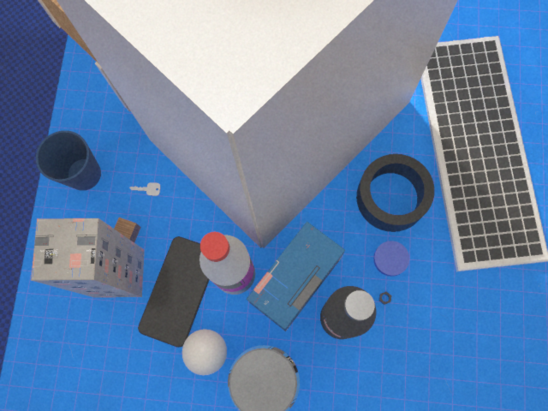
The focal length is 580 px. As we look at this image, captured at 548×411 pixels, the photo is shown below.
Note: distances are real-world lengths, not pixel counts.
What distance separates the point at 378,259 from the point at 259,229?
20.5 cm

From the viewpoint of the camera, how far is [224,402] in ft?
2.601

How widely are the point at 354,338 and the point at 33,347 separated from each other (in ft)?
1.492

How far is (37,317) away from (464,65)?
0.743 m

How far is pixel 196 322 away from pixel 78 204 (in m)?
0.255

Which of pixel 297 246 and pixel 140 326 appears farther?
pixel 140 326

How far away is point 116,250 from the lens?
0.709 metres

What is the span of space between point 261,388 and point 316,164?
0.277 metres

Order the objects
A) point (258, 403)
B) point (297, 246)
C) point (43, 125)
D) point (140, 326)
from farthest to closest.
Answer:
point (43, 125)
point (140, 326)
point (297, 246)
point (258, 403)

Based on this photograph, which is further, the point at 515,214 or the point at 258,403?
the point at 515,214

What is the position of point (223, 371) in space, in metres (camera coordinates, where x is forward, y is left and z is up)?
(0.803, 0.071, -0.231)

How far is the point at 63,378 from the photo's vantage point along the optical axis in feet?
2.647

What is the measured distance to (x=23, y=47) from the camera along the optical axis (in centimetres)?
169.0

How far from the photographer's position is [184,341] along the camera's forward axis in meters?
0.807

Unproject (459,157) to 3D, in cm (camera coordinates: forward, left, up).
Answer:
(85.1, -27.4, 7.2)

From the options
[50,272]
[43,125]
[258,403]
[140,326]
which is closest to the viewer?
[50,272]

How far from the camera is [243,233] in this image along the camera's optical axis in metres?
0.850

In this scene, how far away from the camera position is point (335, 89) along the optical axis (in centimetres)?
51.5

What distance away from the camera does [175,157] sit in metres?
0.793

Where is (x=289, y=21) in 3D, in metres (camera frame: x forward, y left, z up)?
(0.418, -0.012, 0.133)

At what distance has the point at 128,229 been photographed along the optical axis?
829 millimetres

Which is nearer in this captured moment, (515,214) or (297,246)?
(297,246)

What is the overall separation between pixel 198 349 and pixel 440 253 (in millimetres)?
370
